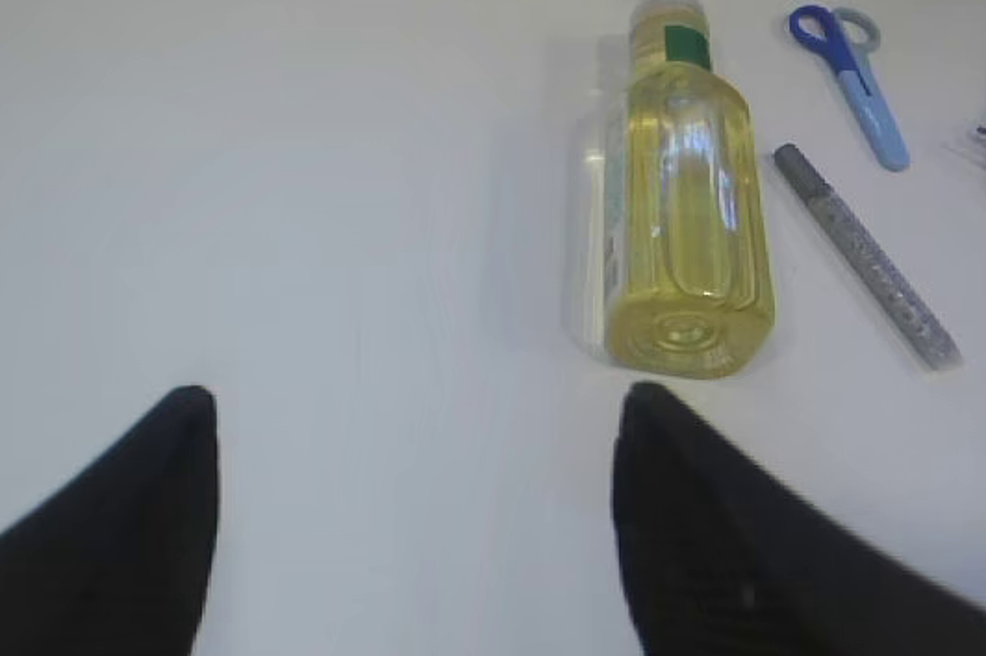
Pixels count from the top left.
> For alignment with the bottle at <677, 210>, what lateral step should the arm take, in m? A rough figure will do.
right 0.11
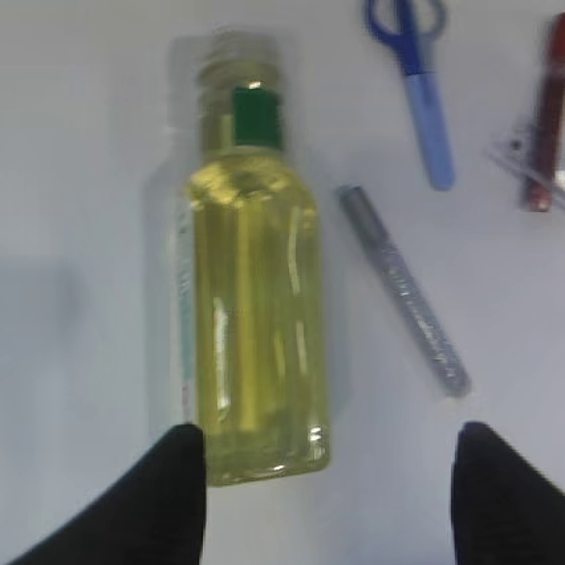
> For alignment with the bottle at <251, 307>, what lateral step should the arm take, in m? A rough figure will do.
left 0.03
